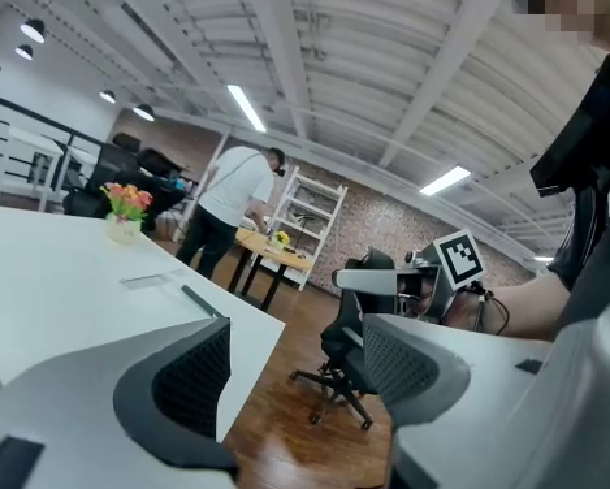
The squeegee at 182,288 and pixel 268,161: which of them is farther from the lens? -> Pixel 268,161, I'd say.
